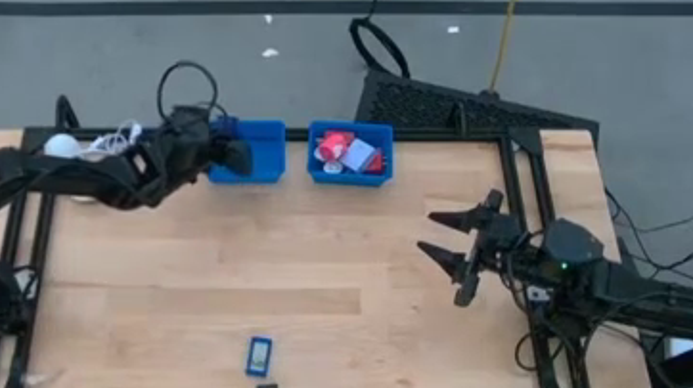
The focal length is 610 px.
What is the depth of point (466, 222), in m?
0.93
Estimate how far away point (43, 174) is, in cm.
75.1
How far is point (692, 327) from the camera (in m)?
0.86
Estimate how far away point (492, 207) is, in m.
0.91
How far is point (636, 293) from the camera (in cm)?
84.3
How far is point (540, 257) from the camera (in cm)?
83.5
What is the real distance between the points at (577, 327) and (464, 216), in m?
0.24
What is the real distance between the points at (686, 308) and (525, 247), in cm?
21.7
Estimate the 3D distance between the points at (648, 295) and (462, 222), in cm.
26.5
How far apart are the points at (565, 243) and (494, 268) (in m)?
0.12
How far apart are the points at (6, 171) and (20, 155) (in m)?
0.03
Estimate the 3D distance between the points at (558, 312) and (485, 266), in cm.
14.1
